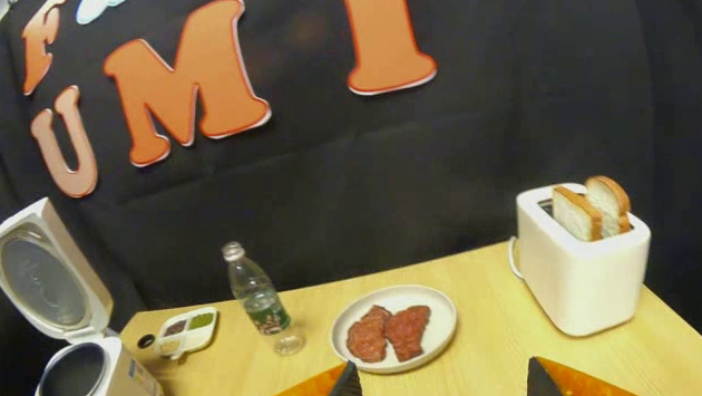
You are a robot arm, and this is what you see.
- What's the camera depth reading for the spot at (421, 175) (millimetres)? Number only.
= 695
- Which is further into the scene, the spot at (320, 293) or the spot at (195, 384)?
= spot at (320, 293)
- What's the camera depth reading for the spot at (185, 22) (millimetres)? Number only.
= 597
- How far is the spot at (665, 88) from me, looking through this camera (millimetres)? Number only.
= 511
- i need the depth for the spot at (293, 297)
I need it in millimetres. Number only.
= 739
- I want to know how far the spot at (420, 161) is from the camera. I need it in millimetres. Number only.
= 685
- Give an estimate of the distance between the spot at (420, 161) and the spot at (293, 297). I need it in millimetres. Number only.
= 417
